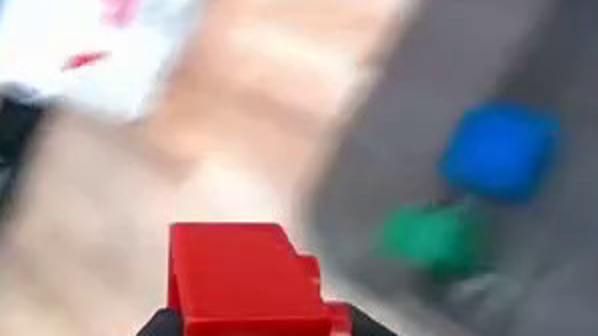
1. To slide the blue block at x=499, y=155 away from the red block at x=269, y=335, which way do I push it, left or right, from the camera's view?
right
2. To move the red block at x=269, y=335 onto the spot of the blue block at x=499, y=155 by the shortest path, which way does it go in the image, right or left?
right
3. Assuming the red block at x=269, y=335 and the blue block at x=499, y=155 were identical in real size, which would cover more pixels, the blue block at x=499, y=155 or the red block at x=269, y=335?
the red block
